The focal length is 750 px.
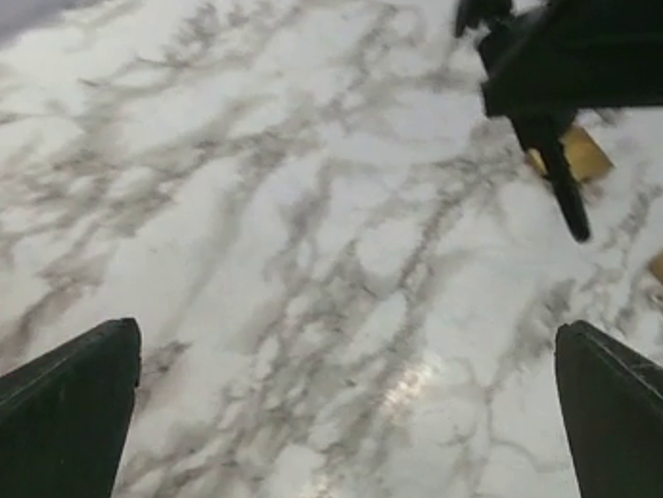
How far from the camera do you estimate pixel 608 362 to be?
4.58 inches

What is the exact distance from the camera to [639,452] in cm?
10.2

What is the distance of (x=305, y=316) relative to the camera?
1.842ft

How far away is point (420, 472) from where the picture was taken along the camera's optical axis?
0.510m

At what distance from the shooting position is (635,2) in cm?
24.7

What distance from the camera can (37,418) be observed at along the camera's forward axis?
0.358 feet

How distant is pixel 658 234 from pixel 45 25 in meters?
0.574

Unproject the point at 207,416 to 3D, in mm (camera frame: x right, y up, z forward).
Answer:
(-83, -114, 515)

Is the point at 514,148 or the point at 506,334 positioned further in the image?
the point at 514,148

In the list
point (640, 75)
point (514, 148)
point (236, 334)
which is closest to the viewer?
point (640, 75)

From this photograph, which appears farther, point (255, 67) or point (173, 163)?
point (255, 67)

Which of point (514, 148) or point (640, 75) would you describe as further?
point (514, 148)

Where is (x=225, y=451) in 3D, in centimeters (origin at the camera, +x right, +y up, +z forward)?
(-7.0, -13.5, 50.5)

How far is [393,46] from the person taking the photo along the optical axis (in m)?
0.719

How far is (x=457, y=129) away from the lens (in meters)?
0.673

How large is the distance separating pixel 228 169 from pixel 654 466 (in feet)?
1.805

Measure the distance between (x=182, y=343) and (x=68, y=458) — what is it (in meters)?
0.428

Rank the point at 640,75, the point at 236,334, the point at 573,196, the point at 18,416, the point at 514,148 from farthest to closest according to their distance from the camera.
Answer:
1. the point at 514,148
2. the point at 236,334
3. the point at 573,196
4. the point at 640,75
5. the point at 18,416

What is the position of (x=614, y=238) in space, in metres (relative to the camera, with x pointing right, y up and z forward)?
(0.242, 0.009, 0.628)

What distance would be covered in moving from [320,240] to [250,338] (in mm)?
100

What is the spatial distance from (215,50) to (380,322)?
0.304 meters

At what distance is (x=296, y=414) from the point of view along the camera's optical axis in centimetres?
52.2

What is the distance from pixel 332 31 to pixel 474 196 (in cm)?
22.0
